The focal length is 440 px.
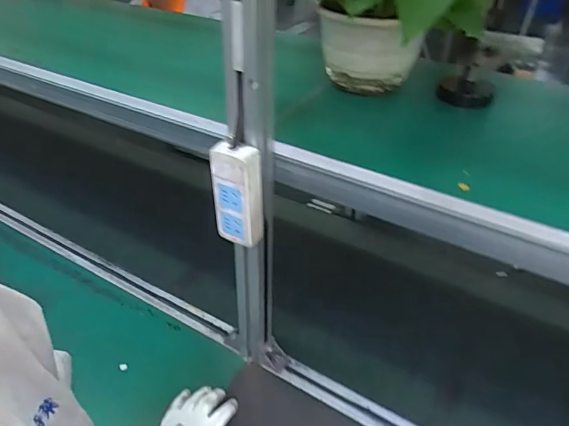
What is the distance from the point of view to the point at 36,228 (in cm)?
108.0

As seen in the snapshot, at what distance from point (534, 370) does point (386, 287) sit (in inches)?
12.25

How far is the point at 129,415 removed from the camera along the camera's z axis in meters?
0.710

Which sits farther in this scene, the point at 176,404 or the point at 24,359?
the point at 176,404

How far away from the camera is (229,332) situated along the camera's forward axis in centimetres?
83.6

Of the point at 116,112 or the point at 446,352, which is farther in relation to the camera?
the point at 446,352

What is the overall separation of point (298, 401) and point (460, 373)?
12.09 inches

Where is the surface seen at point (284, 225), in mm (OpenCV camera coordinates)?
(0, 30, 1056)

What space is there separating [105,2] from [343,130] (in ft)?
2.835

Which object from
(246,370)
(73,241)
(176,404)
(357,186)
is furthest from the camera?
(73,241)

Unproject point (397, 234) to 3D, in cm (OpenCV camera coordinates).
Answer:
(27.4, 5.1, 108.0)

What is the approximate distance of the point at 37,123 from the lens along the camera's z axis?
5.098ft

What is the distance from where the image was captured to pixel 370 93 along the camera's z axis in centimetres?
68.3

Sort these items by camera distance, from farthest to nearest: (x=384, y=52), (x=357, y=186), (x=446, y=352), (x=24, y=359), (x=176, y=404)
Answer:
(x=446, y=352) → (x=176, y=404) → (x=384, y=52) → (x=357, y=186) → (x=24, y=359)

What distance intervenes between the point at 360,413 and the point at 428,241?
1.580 feet

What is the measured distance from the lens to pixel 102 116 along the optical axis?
0.719 meters

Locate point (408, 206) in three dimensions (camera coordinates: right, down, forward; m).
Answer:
(0.138, -0.007, 0.498)

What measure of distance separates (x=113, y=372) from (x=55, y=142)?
1023 millimetres

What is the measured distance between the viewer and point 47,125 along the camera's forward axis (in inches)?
60.77

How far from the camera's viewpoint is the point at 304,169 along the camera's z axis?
552 mm

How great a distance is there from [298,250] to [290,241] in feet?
0.090

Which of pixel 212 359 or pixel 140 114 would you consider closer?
pixel 140 114

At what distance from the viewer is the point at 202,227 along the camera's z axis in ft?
3.243
